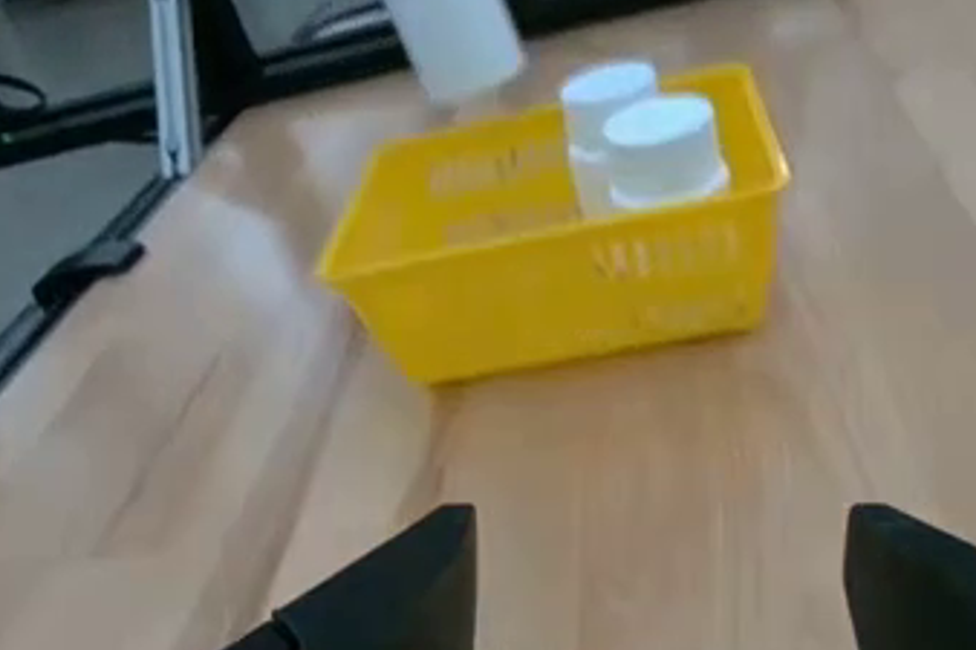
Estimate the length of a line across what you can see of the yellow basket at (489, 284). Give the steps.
Real size ≈ 14.4 cm
Edge pixels: (340, 290), (784, 184)
Size in the image = √((784 − 340)² + (290 − 184)²) = 456 px
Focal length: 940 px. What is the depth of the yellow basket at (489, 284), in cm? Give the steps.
Depth = focal length × real size / size in the image = 940 × 14.4 / 456 = 29.7 cm
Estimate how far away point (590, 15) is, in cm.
64.6
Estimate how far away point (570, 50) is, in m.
0.615
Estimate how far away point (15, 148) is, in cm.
73.3
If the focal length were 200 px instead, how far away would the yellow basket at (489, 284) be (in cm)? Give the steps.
Depth = focal length × real size / size in the image = 200 × 14.4 / 456 = 6.3 cm
